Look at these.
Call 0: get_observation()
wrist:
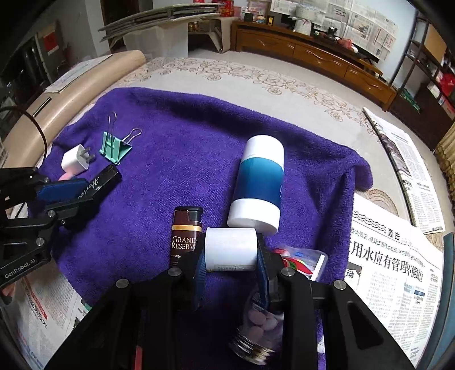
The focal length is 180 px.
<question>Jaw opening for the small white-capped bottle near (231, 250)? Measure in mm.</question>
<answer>roughly 31 mm</answer>
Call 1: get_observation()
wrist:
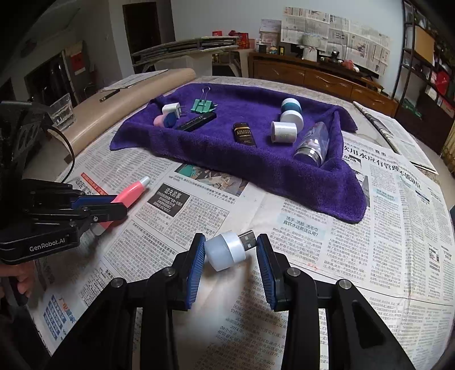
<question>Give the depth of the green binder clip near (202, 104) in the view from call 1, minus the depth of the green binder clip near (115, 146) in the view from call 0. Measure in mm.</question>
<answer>142 mm</answer>
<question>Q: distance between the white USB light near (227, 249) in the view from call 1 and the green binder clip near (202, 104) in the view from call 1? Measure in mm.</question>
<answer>roughly 278 mm</answer>
